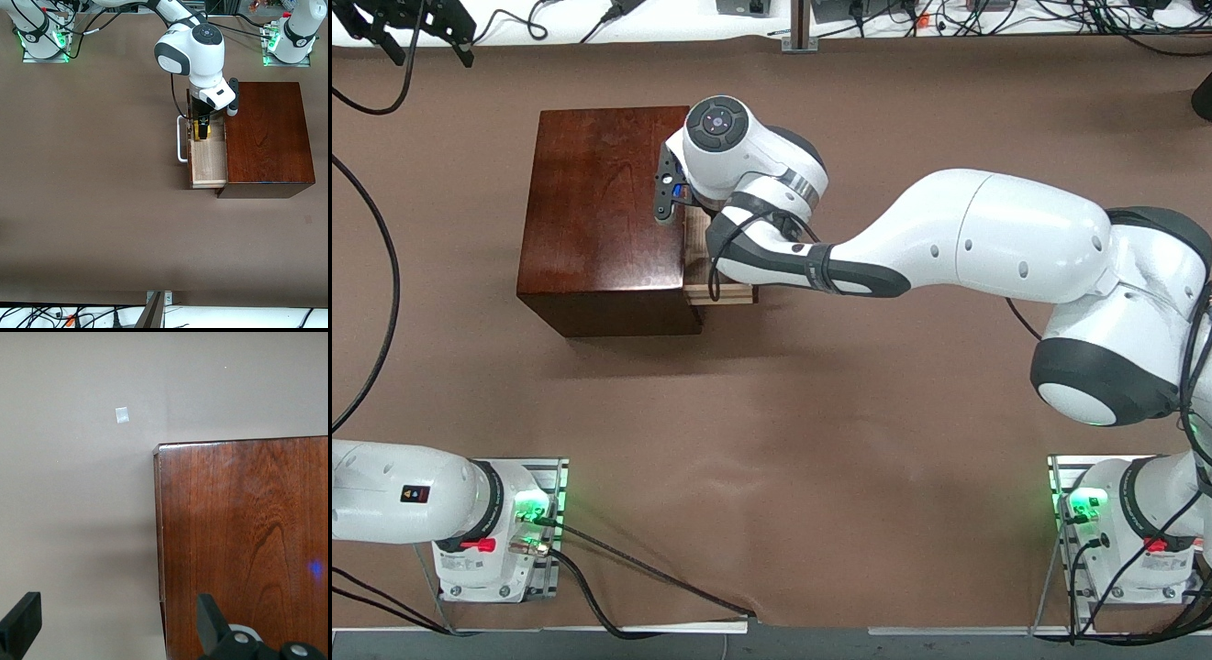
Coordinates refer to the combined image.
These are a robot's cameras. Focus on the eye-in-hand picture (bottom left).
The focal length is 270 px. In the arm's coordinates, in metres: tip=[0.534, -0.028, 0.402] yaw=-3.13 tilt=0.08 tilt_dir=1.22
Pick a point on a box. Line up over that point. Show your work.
Box: pixel (256, 538)
Where the gripper would land: (136, 497)
Error right in the picture ~ 0.170 m
Error up in the picture ~ -0.026 m
Picture right, in the arm's axes = (cos(yaw), sin(yaw)) = (cos(-3.13), sin(-3.13)) = (-1.000, -0.012)
Picture up, in the arm's axes = (-sin(yaw), cos(yaw)) = (0.012, -1.000)
Move = error right * picture right + error up * picture up = 0.170 * (-1.000, -0.012) + (-0.026) * (0.012, -1.000) = (-0.170, 0.024) m
Goal = tip + move = (0.534, -0.028) + (-0.170, 0.024) = (0.364, -0.004) m
Distance to move = sqrt((-0.170)**2 + 0.024**2) = 0.172 m
Lined up to begin with (within 0.02 m)? 0.172 >= 0.02, so no
